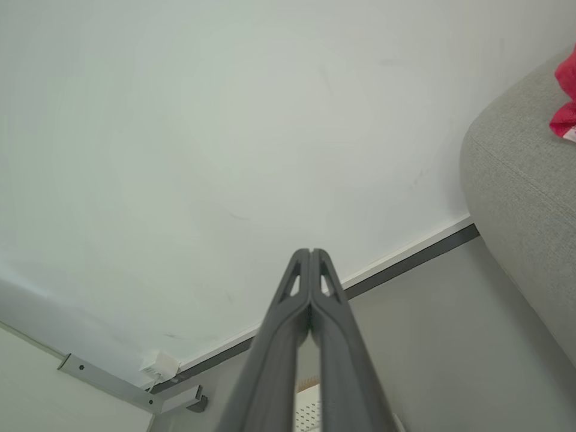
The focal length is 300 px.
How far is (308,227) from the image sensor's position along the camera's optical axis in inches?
26.27

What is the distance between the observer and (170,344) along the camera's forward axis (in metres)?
0.942

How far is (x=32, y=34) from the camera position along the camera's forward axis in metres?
0.514

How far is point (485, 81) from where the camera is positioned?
18.95 inches

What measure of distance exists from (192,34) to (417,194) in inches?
19.64

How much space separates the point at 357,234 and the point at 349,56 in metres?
0.358

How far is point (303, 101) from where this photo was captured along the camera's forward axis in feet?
1.739

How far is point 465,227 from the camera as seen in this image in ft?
2.048

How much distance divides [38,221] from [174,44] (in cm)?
54.1

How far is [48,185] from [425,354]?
861mm

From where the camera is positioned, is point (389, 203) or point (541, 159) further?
point (389, 203)

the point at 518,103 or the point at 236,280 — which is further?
the point at 236,280

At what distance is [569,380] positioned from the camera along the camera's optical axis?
0.351m

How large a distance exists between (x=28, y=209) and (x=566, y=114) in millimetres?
961

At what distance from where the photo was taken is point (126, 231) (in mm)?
713

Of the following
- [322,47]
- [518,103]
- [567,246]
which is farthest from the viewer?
[322,47]

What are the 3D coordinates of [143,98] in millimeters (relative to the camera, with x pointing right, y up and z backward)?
(-255, 207, -554)

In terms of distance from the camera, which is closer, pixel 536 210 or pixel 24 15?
pixel 536 210

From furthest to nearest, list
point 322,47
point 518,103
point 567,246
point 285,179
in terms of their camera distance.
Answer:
point 285,179
point 322,47
point 518,103
point 567,246

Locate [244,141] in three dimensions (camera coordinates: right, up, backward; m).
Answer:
(-0.083, 0.140, -0.578)

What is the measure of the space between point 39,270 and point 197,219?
0.495 metres

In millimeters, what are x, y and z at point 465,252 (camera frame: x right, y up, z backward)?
(405, -83, -630)

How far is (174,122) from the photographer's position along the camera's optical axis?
570 millimetres
